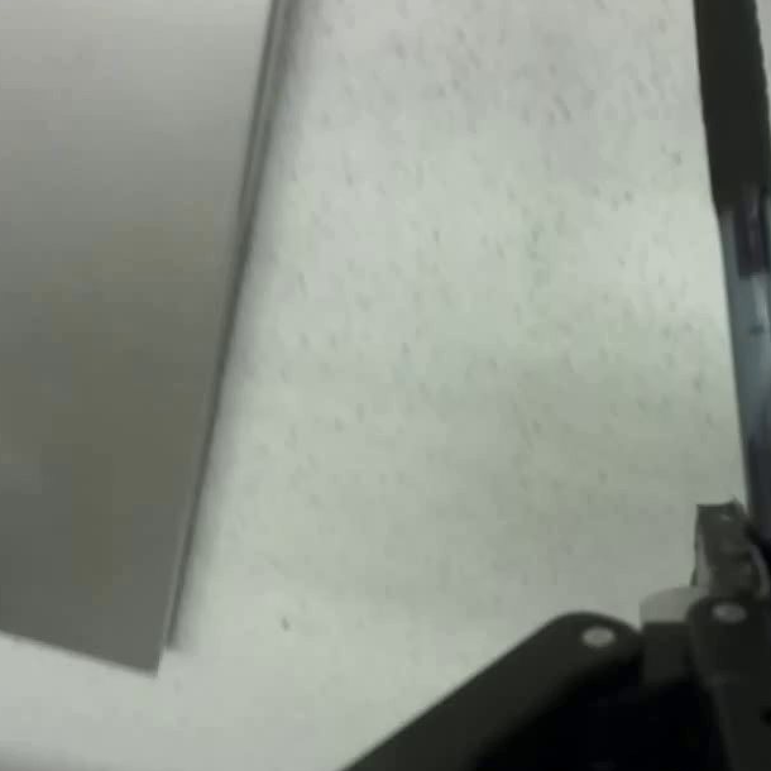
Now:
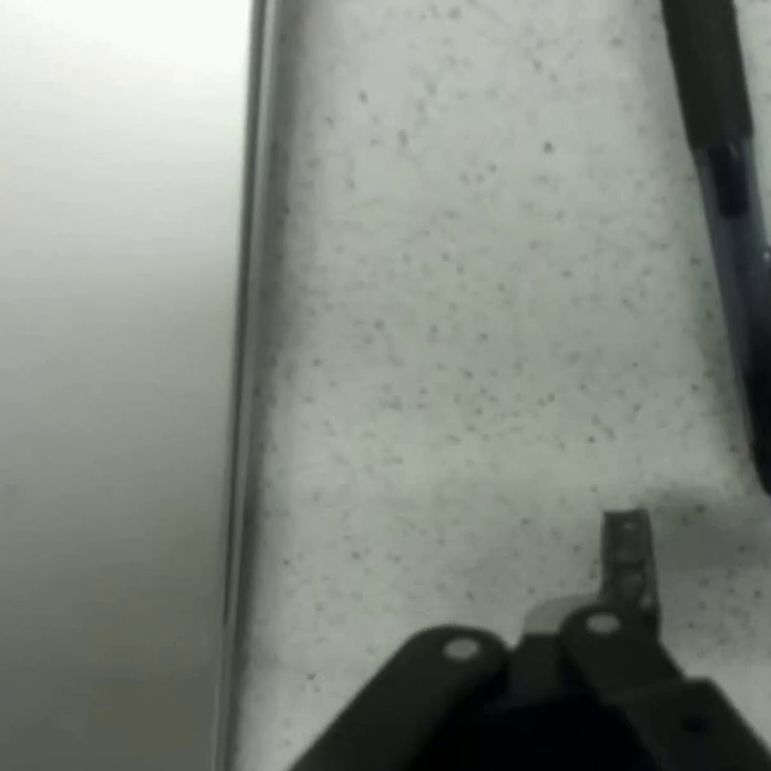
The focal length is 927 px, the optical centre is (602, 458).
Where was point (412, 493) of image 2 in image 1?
[396, 136]
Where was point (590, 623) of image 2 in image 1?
on the gripper
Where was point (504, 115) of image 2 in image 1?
out of view
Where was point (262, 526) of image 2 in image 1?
[270, 139]
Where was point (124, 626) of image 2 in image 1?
[150, 200]
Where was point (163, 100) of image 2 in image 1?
out of view
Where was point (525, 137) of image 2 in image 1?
out of view
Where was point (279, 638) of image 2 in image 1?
[273, 242]
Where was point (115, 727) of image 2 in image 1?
[133, 287]
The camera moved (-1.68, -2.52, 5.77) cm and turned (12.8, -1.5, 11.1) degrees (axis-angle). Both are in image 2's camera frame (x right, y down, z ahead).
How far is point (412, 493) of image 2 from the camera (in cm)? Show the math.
Same point in image 1: (396, 136)
Lens distortion: small
Without the rotation = (396, 136) rotated by (-12.8, 1.5, -11.1) degrees = (394, 395)
Parallax in y = 395 - 493 = -98 px
Pixels from centre = 395 - 458 = -63 px
Depth = (focal length · move down - pixels from centre · move ahead) / parallax = (927 · (-2.52) - (-63) · 5.77) / (-98) = (-2336.04 - (-363.51)) / (-98) = -1972.53 / (-98) = 20.1 cm
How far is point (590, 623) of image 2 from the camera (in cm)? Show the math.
Same point in image 1: it moves with the camera, so can't triangulate
Estimated depth ≈ 12.4 cm
